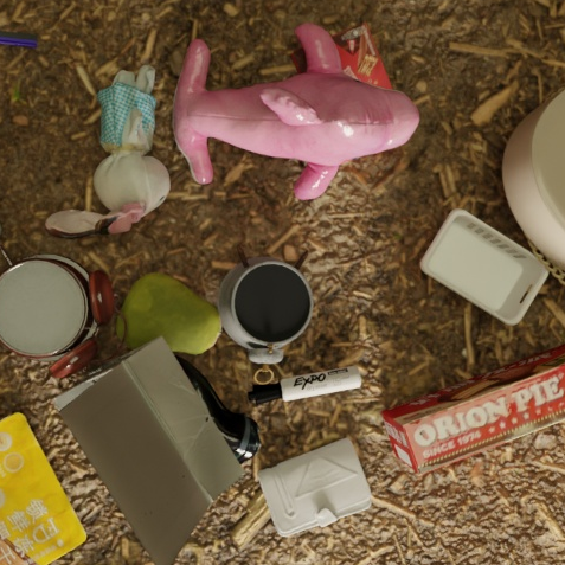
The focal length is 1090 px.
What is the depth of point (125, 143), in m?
1.103
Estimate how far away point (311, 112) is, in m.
1.062
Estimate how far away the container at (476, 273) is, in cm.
120.4
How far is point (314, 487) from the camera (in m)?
1.192
